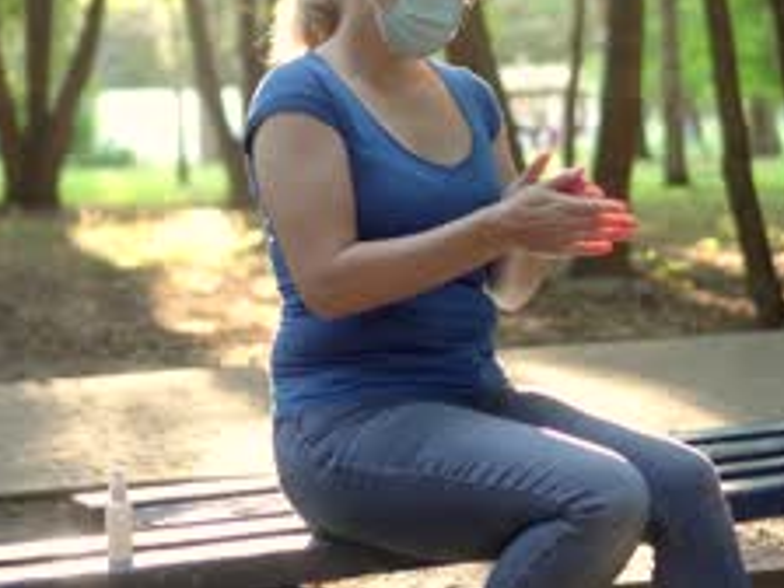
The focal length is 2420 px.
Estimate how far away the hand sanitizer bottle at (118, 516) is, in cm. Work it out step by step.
Edge pixels: (115, 470), (121, 574)
True size: about 17.5 cm
Size in pixels = sqrt((121 - 115)^2 + (574 - 470)^2) = 104 px
Depth = focal length * true size / size in pixels = 2420 * 17.5 / 104 = 407.2 cm
